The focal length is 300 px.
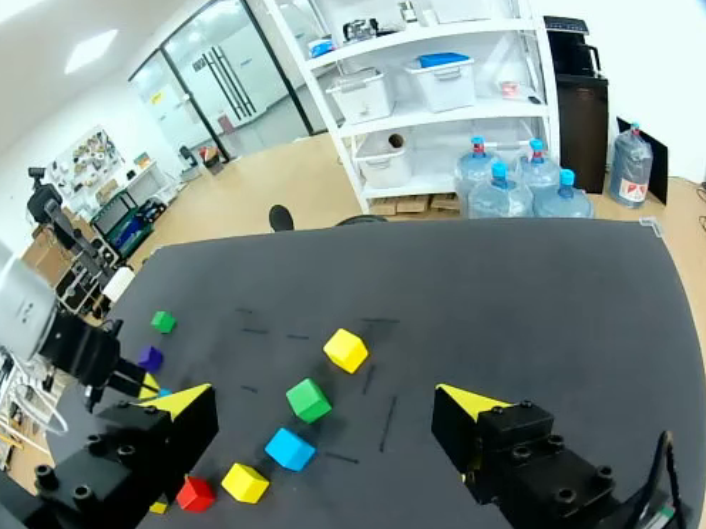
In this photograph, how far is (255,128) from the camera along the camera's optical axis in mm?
3518

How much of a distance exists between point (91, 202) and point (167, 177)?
1.440 m

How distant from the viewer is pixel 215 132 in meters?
3.683

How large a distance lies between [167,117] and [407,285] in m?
4.924

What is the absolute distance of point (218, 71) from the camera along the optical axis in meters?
2.923

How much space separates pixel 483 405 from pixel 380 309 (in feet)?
0.905

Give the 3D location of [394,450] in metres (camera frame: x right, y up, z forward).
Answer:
(0.040, -0.166, 0.232)

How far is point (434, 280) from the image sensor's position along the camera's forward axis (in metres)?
0.361

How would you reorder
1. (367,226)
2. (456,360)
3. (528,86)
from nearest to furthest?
1. (456,360)
2. (367,226)
3. (528,86)

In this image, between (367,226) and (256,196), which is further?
(256,196)

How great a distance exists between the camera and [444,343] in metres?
0.297

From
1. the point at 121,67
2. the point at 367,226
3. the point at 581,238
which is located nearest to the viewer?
the point at 581,238

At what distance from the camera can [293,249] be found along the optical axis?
507 mm

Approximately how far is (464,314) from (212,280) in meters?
0.449

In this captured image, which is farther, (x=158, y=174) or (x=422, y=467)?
(x=158, y=174)

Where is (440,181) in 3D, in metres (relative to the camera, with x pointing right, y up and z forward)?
(0.473, 0.451, 1.533)

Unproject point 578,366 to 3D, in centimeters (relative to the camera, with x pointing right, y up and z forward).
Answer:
(22.3, -9.4, 22.0)

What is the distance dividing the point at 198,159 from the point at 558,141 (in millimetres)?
4710

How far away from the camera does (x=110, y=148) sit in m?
3.295

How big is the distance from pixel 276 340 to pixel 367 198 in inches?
59.09

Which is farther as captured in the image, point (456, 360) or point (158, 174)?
point (158, 174)

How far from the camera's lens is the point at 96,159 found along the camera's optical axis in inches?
123.25

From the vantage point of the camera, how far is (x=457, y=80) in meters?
1.091
